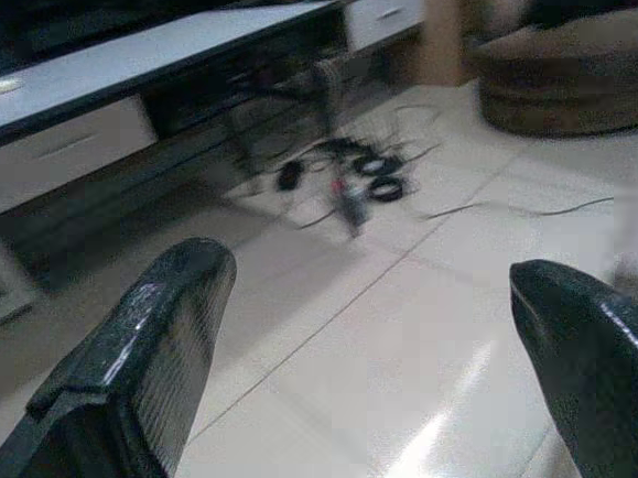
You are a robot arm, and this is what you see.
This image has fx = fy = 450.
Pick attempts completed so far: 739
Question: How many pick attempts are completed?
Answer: 739 pick attempts

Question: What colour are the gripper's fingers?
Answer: Black

Question: Which is at a greater distance from the camera, the spot at [146, 63] or pixel [136, 376]?
Answer: The spot at [146, 63]

Question: Camera distance of pixel [532, 303] in millimeters?
Answer: 91 mm

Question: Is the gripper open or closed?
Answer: Open

Question: Distance from pixel [98, 98] to the spot at [146, 63] in millimeters?
Answer: 150 mm

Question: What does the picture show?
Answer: A blurry view past two gripper fingers of a shiny tiled floor with a tangle of dark cables near a low cabinet with drawers, and a brown rounded piece of furniture in the back.

